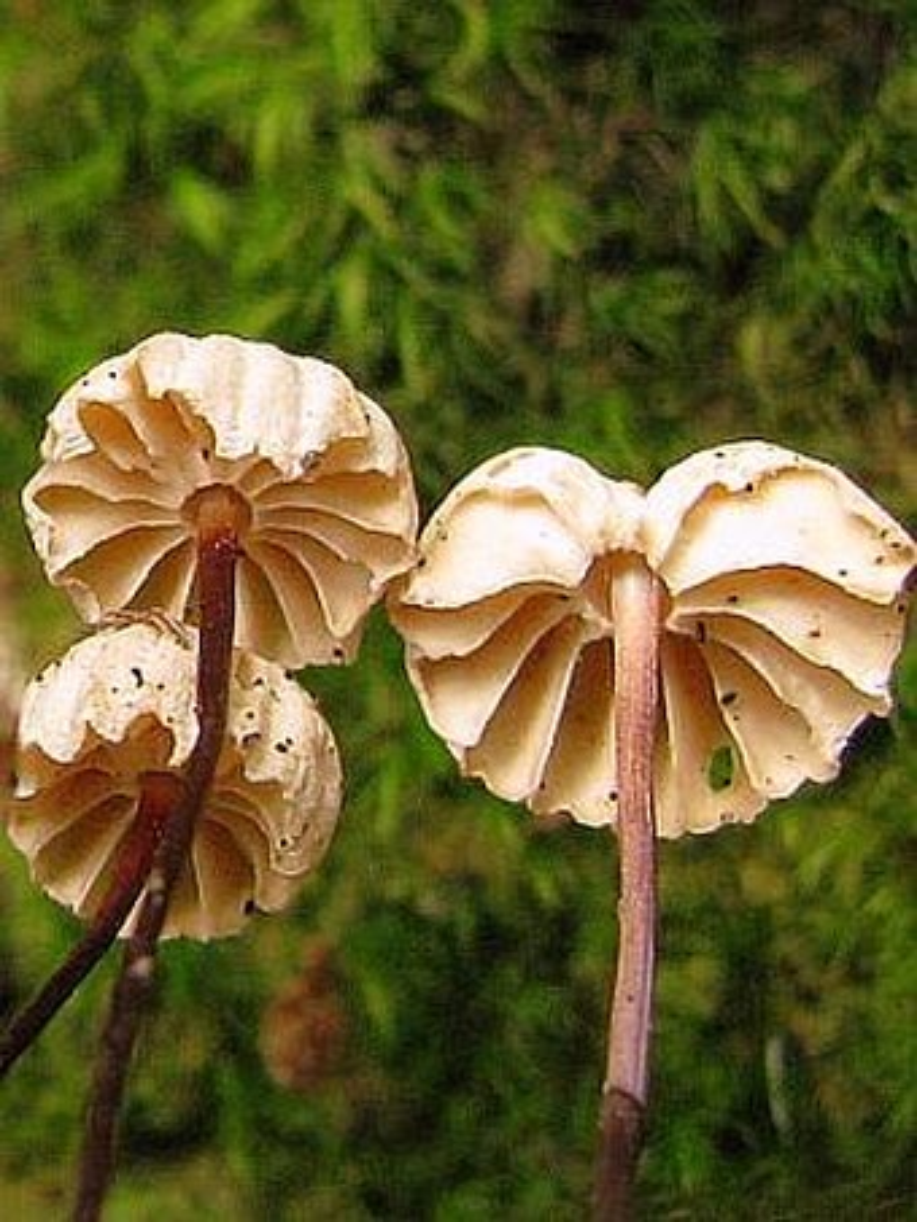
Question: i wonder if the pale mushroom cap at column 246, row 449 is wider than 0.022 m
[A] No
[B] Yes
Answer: A

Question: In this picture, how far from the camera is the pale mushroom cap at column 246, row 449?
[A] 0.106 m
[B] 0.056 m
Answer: A

